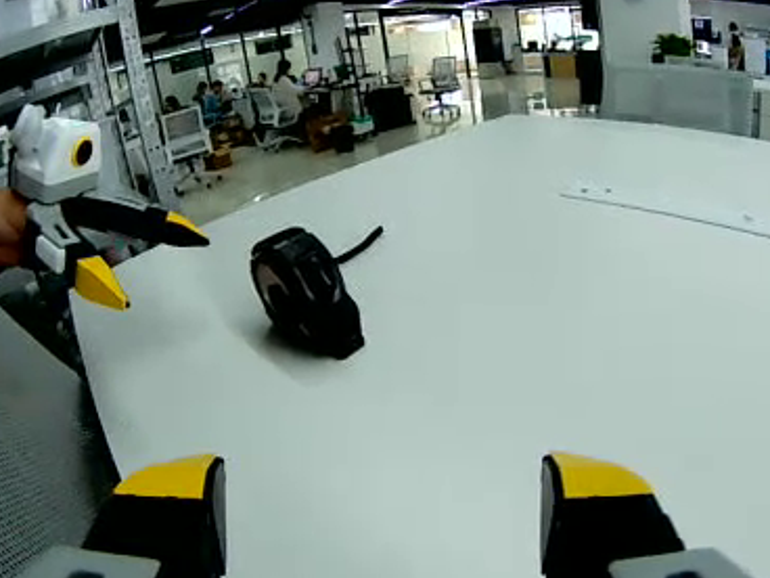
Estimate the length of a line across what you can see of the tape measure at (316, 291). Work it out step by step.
Real size ≈ 8.6 cm
Opposite edges: (316, 237), (316, 352)
Apparent size = 352 - 237 = 115 px
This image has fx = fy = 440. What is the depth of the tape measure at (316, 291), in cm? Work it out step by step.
Depth = focal length × real size / apparent size = 440 × 8.6 / 115 = 32.9 cm
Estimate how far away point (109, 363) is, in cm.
34.9
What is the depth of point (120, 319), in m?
0.43
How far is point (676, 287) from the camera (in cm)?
31.9
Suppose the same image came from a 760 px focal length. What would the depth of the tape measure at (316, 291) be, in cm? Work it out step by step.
Depth = focal length × real size / apparent size = 760 × 8.6 / 115 = 56.8 cm
